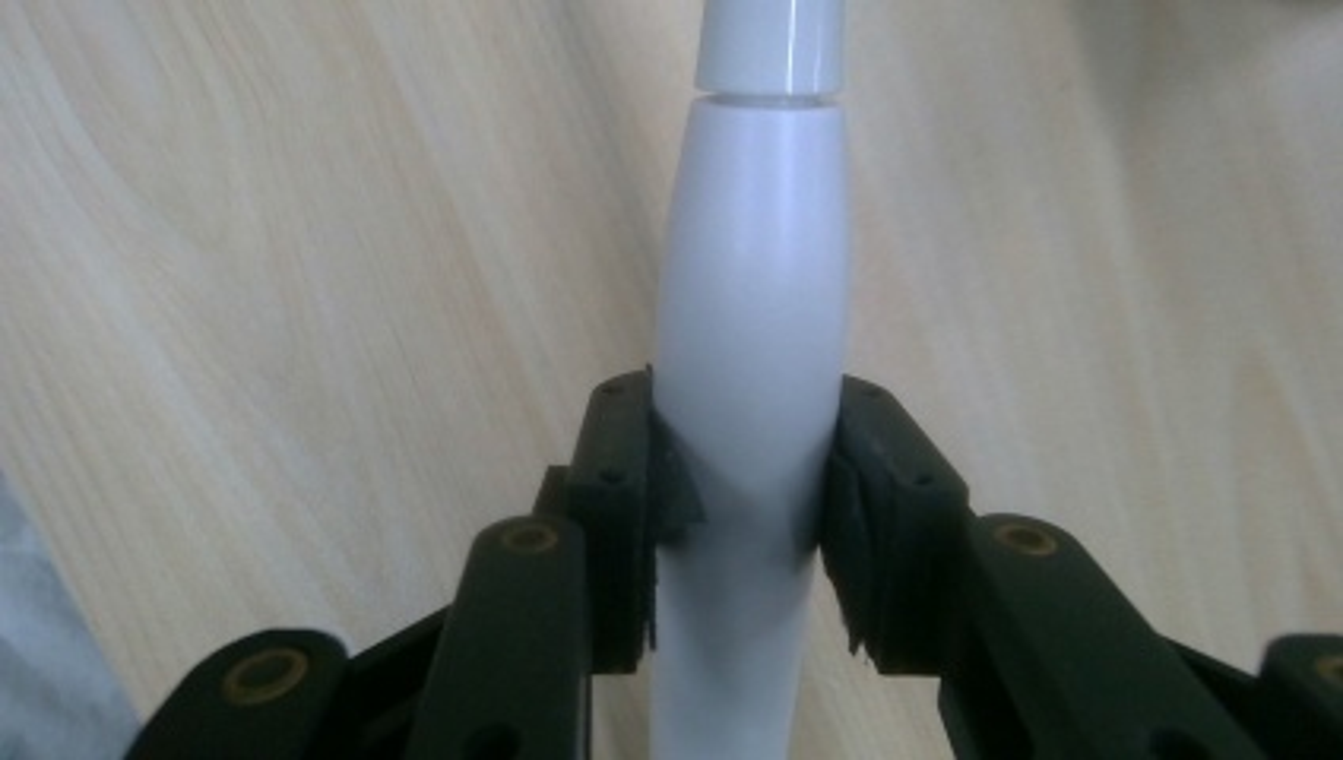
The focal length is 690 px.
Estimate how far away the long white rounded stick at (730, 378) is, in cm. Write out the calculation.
Physical size ≈ 2.2 cm
Edge pixels: (657, 373), (837, 387)
Size in pixels = √((837 - 657)² + (387 - 373)²) = 181 px
Depth = focal length · physical size / size in pixels = 690 · 2.2 / 181 = 8.4 cm
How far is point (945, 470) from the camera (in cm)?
7.7
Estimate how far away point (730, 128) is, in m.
0.075
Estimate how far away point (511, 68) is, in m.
0.138
